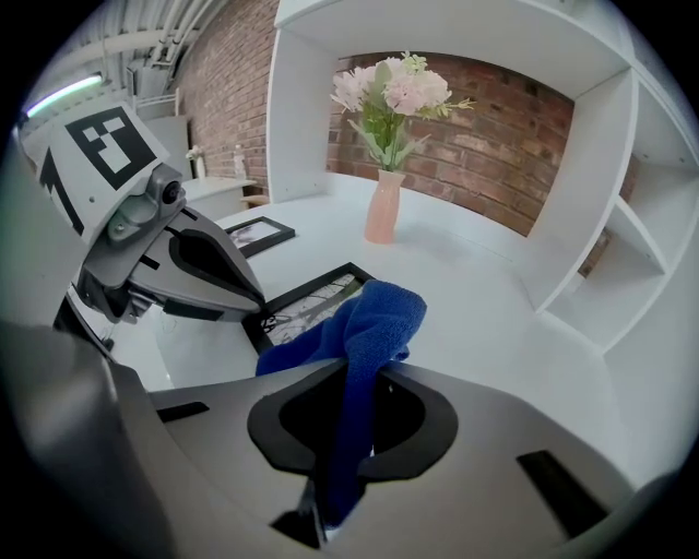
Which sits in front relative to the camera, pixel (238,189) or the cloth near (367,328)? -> cloth near (367,328)
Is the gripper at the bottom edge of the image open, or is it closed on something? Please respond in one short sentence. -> The gripper is closed on a piece of fabric.
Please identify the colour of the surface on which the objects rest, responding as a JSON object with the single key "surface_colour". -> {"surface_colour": "white"}
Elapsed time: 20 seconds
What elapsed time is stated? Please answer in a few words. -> 20 seconds
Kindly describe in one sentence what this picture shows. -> A robotic gripper holds a blue cloth near a picture frame on a white desk, with a second gripper at the left and a pink vase of flowers in front of a brick wall.
